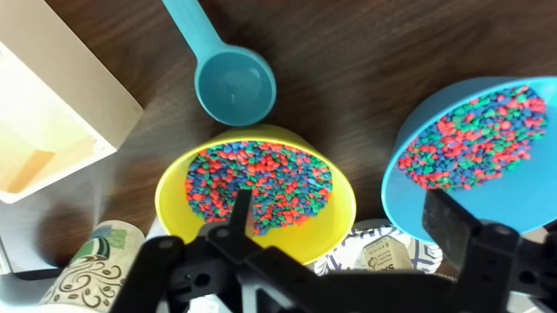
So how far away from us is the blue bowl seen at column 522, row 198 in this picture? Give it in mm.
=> Around 295 millimeters
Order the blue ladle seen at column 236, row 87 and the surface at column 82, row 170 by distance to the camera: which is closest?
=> The blue ladle seen at column 236, row 87
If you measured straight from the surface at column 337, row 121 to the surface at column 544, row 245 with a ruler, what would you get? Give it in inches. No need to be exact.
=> Around 8 inches
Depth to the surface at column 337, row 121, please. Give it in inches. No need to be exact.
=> Around 12 inches
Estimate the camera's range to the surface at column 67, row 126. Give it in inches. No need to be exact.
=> Around 12 inches
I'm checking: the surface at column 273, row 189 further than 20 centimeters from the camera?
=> Yep
